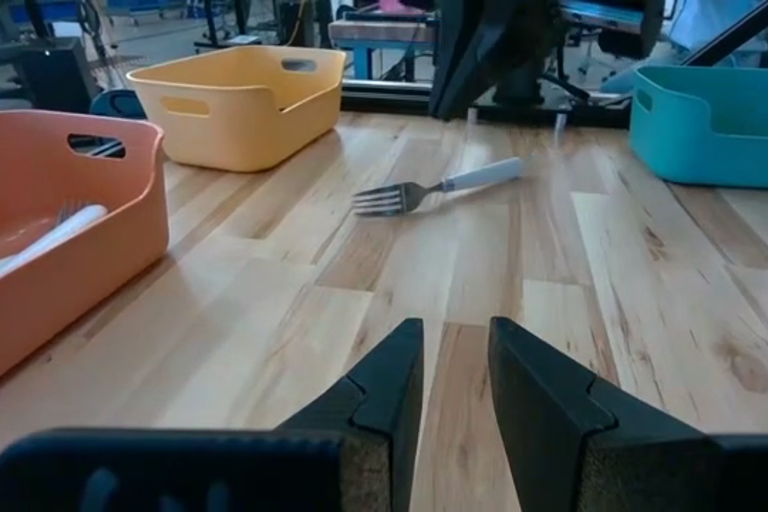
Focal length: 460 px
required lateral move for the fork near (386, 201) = left
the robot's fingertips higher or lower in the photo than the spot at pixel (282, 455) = higher
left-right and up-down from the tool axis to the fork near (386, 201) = left: 37 millimeters, down: 24 millimeters
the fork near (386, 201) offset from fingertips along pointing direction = 256 millimeters
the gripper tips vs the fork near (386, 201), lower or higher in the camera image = lower
